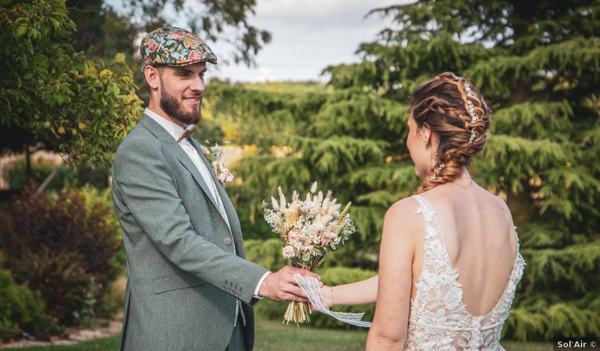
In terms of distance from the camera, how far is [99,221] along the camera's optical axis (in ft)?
37.1

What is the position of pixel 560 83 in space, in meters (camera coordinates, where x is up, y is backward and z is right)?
(1.82, -11.28, 5.14)

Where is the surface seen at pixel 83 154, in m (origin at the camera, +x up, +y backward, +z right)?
(0.17, -4.54, -1.72)

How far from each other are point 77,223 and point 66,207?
448mm

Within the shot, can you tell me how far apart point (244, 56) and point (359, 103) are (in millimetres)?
6024

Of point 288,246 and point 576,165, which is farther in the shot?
point 576,165

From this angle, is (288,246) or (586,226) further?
(586,226)

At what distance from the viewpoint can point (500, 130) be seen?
34.9 ft

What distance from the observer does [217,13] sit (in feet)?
51.9

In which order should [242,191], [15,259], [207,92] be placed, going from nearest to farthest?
[15,259] → [207,92] → [242,191]

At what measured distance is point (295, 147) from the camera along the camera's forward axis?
1133 cm

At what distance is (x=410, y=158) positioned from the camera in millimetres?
11656

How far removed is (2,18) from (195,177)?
75.2 inches

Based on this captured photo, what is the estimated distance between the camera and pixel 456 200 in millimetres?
2449

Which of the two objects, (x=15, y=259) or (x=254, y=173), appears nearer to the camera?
(x=15, y=259)

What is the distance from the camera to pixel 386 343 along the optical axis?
7.71ft

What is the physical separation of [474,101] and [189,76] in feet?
4.83

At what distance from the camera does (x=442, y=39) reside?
34.8ft

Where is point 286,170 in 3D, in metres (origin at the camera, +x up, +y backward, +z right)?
(0.11, -11.61, -0.27)

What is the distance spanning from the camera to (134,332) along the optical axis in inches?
110

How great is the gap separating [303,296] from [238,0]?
13.8 m

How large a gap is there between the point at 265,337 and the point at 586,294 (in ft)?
19.3

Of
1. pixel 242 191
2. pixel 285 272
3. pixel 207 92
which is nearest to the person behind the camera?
pixel 285 272
